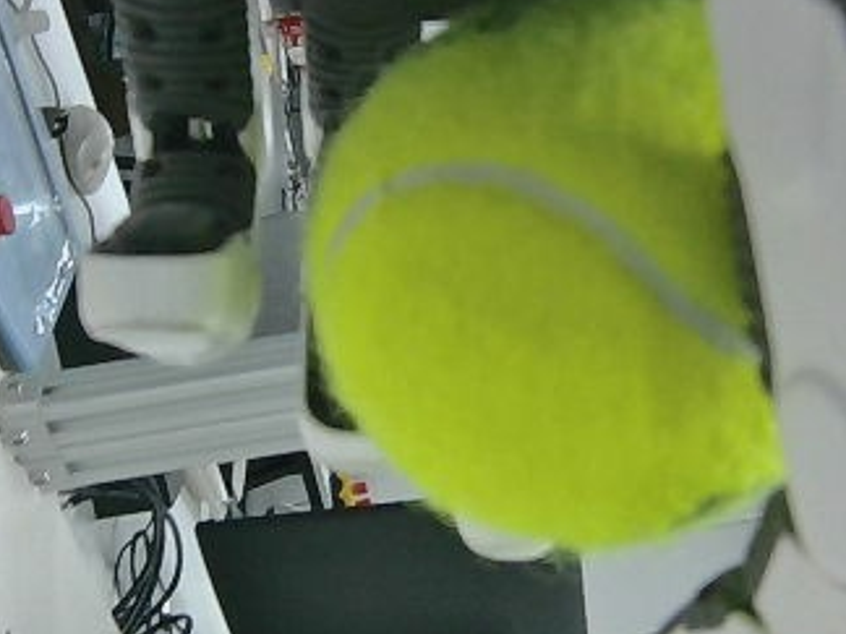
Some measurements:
### the tennis ball at pixel column 549, row 285 how wide
[A] 4 centimeters
[B] 2 centimeters
[C] 1 centimeter
[A] 4 centimeters

### What is the distance between the camera and the tennis ball at pixel column 549, row 285?
[A] 10 centimeters
[B] 21 centimeters
[C] 7 centimeters
[D] 14 centimeters
[A] 10 centimeters

